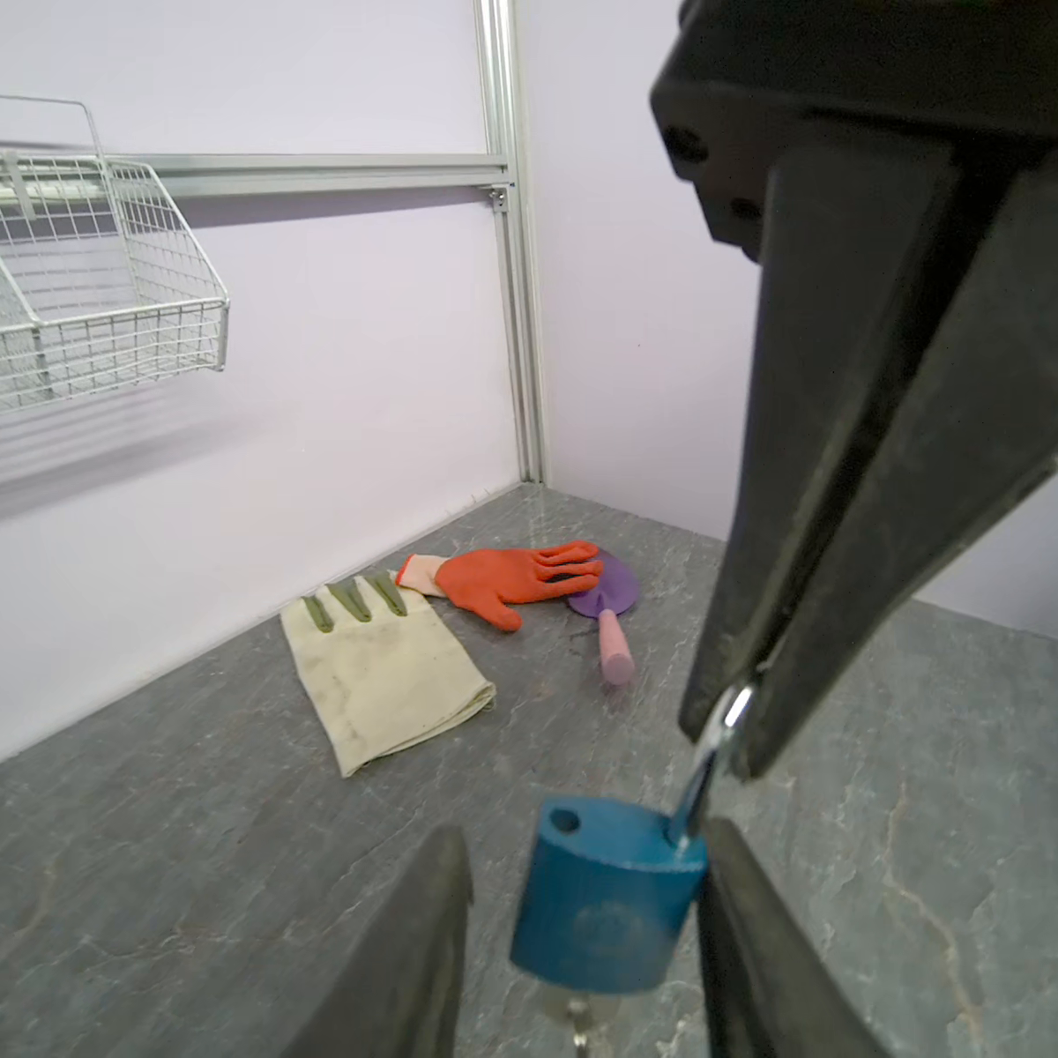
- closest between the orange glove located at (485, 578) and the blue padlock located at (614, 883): the blue padlock
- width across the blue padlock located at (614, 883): 0.9 inches
